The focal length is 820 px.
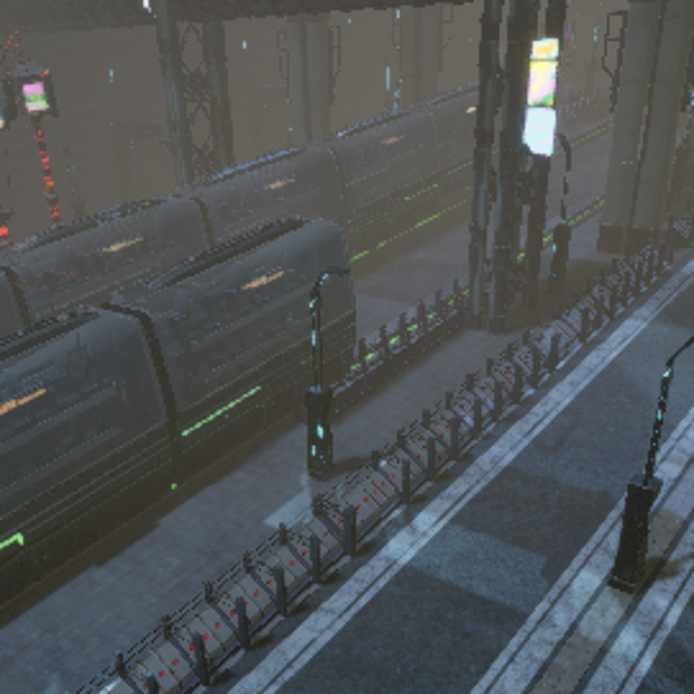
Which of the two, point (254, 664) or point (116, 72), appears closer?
point (254, 664)

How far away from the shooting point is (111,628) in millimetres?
16040

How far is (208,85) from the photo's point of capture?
3458cm

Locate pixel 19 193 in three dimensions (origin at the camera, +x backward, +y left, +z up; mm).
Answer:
(-42295, 17527, 8060)

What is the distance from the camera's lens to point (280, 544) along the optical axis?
691 inches

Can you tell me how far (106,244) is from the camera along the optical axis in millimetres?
28019

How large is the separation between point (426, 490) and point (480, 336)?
9.69 metres

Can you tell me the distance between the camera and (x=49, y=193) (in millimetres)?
30273

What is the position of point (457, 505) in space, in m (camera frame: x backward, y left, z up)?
(-20.11, -2.50, -3.91)

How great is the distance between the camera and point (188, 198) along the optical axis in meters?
30.1

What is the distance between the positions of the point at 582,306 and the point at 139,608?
62.4 feet

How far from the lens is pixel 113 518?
62.5 ft

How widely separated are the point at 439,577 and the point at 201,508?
6.17 meters

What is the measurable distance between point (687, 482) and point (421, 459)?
20.2 feet

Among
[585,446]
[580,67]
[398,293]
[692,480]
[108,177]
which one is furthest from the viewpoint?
[580,67]

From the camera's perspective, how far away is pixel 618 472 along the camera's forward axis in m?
21.4

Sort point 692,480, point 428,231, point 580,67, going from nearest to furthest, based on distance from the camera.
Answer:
1. point 692,480
2. point 428,231
3. point 580,67

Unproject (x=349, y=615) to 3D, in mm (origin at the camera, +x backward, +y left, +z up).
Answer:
(-16528, 16, -5562)

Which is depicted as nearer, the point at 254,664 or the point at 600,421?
the point at 254,664

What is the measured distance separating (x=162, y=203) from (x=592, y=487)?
18.1 m

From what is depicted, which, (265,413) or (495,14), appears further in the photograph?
(495,14)

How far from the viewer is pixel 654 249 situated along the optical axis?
34816 millimetres

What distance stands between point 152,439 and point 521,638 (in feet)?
31.0
